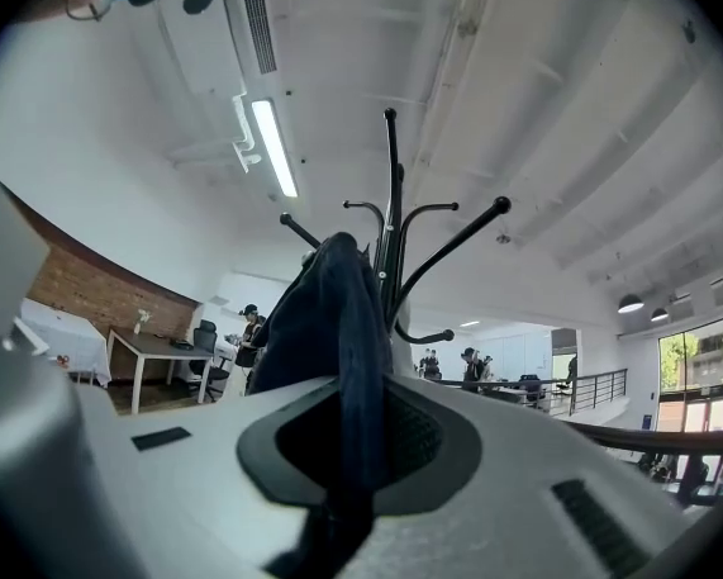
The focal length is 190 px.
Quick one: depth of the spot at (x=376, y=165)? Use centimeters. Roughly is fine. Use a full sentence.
The camera sees the spot at (x=376, y=165) at a depth of 216 centimeters.
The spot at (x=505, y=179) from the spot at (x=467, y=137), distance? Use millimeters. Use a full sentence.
The direct distance between the spot at (x=505, y=179) and the spot at (x=467, y=137) works out to 842 millimeters.
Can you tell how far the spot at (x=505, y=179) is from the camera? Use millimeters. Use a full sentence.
Relative to the camera, the spot at (x=505, y=179) sits at a depth of 1933 millimeters.
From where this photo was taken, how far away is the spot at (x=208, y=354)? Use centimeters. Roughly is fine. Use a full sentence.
The distance from the camera to the spot at (x=208, y=354) is 231 centimeters.
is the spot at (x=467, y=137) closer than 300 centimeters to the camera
Yes.
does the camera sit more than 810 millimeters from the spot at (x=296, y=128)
Yes.
